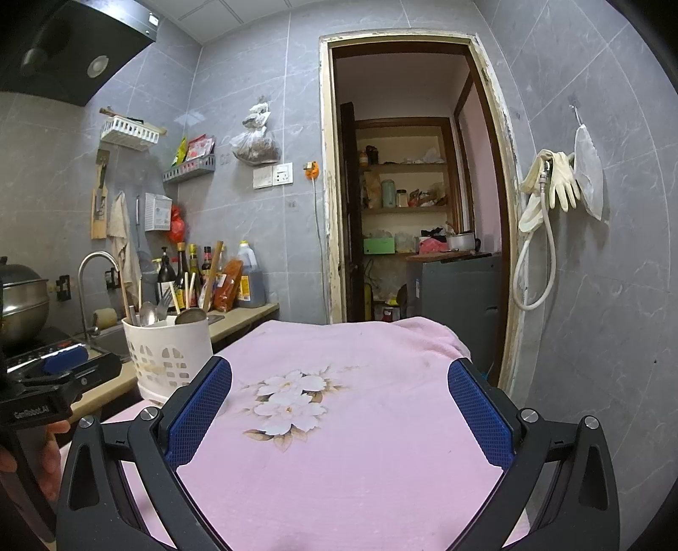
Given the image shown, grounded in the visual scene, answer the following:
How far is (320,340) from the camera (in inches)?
22.00

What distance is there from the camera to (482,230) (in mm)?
1600

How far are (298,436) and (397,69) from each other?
2144 mm

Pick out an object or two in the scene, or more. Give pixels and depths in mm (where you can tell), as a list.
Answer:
- open doorway [415, 211]: 2117 mm
- caddy [169, 356]: 272 mm
- cloth [360, 444]: 238 mm
- hose [551, 252]: 644 mm
- pot [21, 305]

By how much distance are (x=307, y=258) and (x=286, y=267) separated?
94 millimetres

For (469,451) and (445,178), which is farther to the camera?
(445,178)

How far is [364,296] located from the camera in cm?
187.6

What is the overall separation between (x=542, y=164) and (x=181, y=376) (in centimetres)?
106.8

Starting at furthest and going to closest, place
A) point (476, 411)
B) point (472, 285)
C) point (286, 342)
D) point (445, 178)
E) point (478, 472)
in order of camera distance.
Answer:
point (445, 178) > point (472, 285) > point (286, 342) > point (478, 472) > point (476, 411)

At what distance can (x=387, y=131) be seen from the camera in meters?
2.03

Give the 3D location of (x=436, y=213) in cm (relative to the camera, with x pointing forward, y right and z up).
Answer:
(208.5, 86.6, 59.9)

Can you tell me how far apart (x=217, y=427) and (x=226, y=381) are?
23.1 cm

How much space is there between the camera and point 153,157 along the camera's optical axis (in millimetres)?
862

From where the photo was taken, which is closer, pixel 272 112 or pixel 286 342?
pixel 286 342

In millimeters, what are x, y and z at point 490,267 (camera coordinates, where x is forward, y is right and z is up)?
(1173, 794, 82)

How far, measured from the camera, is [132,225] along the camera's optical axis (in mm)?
804

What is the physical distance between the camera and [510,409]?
0.07 m

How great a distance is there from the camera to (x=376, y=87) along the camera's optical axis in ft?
5.49
